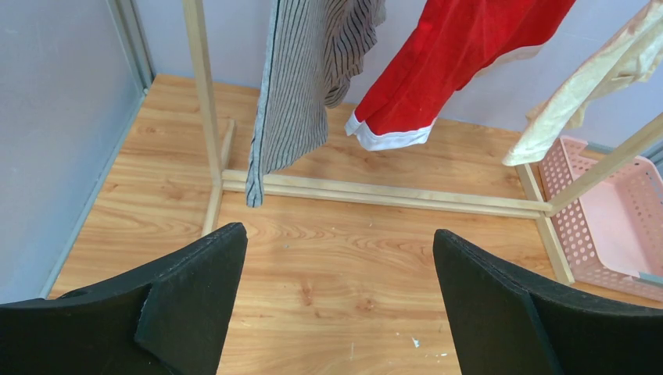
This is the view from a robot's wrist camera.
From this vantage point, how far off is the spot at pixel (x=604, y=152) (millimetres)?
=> 690 mm
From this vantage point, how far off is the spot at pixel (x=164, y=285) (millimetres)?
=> 85 mm
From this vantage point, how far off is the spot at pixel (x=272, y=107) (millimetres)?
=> 230 mm
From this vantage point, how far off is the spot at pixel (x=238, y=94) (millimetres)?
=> 678 mm
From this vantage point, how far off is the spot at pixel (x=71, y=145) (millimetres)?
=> 472 mm
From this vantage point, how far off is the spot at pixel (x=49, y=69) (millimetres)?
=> 419 mm
